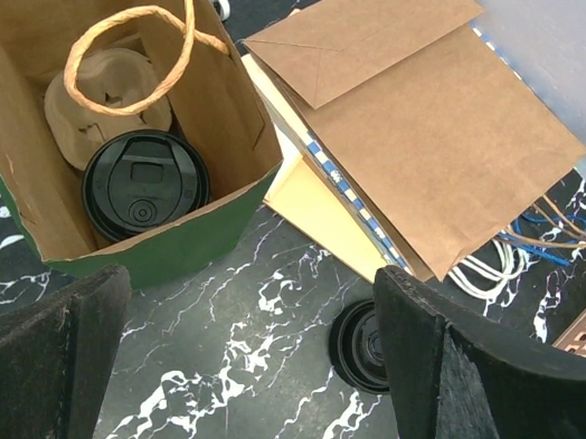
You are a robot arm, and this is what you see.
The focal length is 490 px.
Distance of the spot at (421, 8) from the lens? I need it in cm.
54.1 centimeters.
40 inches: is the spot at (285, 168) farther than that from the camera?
No.
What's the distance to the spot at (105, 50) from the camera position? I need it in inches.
17.1 inches.
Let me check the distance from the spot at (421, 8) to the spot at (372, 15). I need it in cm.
5.8 centimeters.
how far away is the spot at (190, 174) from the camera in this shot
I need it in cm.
33.8 centimeters.
